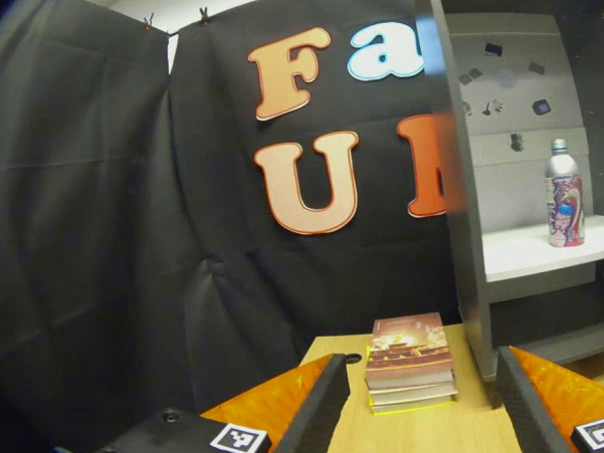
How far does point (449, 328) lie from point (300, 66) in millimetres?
1003

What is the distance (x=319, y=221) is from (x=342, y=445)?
676 mm

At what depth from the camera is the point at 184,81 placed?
97.5 cm

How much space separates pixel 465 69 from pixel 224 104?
2.439 ft

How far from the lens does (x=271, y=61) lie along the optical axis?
3.019 ft

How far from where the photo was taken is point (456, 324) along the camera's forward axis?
0.85 meters

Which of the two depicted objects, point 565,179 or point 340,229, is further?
point 340,229

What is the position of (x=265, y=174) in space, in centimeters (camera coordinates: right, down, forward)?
(-11.7, -17.5, 98.4)

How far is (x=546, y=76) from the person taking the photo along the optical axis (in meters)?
0.53

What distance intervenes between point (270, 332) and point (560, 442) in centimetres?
112.8

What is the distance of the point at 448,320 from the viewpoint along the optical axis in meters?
0.88

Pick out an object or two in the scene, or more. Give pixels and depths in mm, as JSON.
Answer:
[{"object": "white shelf", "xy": [538, 248], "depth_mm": 440}]

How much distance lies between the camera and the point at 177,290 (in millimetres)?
921

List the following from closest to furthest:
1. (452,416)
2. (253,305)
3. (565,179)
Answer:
(565,179), (452,416), (253,305)

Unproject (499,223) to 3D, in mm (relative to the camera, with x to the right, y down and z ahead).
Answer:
(441, -5, 635)

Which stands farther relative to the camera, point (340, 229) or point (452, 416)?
point (340, 229)

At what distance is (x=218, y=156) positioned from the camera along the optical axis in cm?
101.1

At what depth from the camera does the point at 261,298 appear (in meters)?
1.08
